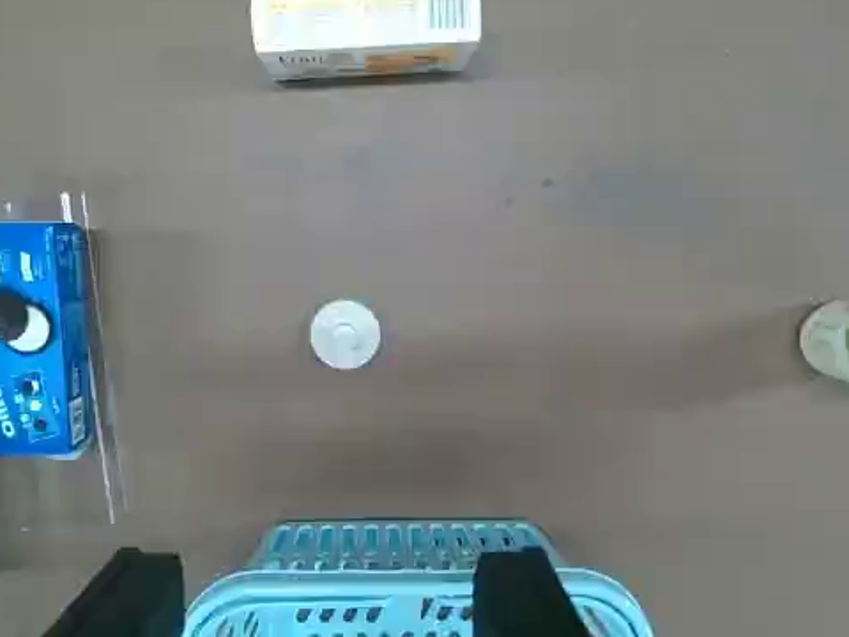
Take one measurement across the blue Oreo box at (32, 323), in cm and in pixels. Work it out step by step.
Actual size ≈ 17.5 cm
Edges: (28, 222), (38, 455)
Size in pixels = √((38 − 28)² + (455 − 222)²) = 233 px
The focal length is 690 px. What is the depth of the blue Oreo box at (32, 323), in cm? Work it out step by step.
Depth = focal length × actual size / size in pixels = 690 × 17.5 / 233 = 51.8 cm
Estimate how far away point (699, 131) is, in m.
0.571
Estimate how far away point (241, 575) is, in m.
0.450
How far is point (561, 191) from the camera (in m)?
0.578
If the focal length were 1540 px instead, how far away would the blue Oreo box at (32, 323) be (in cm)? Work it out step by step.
Depth = focal length × actual size / size in pixels = 1540 × 17.5 / 233 = 115.7 cm
